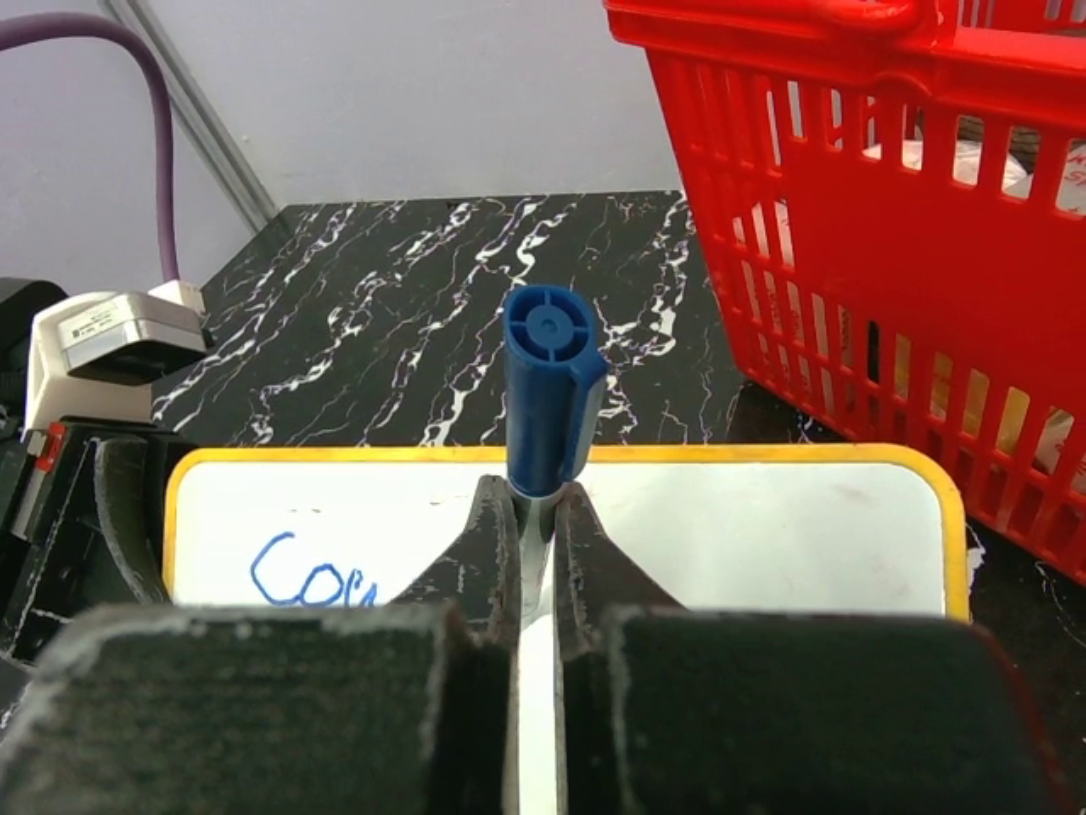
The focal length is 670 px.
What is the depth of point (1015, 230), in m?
0.204
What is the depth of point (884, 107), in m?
0.210
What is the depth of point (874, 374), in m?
0.317
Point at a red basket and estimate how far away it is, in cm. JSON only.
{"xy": [929, 326], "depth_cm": 26.1}
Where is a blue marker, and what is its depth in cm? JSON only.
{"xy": [555, 369], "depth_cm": 8.2}
